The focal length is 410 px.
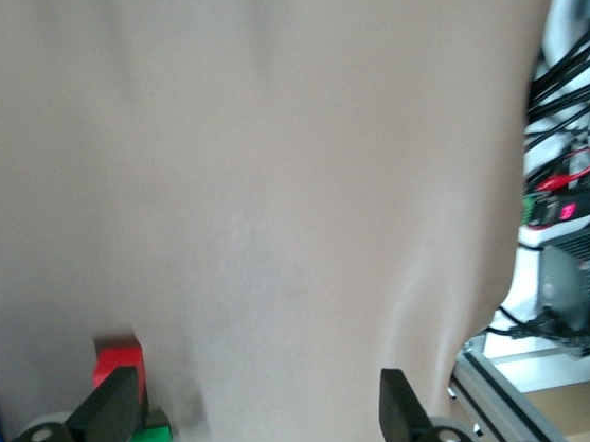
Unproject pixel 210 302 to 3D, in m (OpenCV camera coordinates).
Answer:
(-0.081, 0.077, 0.385)

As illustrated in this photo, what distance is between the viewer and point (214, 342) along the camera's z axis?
40.1 cm

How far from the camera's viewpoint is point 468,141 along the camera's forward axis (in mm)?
366

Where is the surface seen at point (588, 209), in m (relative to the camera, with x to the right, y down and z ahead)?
(0.313, -0.012, 0.442)

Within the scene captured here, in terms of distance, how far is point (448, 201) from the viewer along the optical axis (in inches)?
15.20

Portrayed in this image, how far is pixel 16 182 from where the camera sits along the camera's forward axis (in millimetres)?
317

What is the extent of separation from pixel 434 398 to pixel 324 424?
12.9 cm

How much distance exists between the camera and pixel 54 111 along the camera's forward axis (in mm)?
299

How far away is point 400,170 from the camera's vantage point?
0.36 meters

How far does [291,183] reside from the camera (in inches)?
13.94

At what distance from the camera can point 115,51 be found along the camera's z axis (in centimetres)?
29.0

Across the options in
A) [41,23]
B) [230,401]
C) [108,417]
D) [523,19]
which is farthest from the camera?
[230,401]

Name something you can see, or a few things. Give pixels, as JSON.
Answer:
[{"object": "red cube", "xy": [118, 360]}]

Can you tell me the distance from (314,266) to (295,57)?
183 millimetres

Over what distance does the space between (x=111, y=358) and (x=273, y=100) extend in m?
0.28

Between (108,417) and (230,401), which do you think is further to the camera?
(230,401)

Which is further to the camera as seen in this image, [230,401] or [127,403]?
[230,401]

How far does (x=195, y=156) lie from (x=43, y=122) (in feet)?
0.37
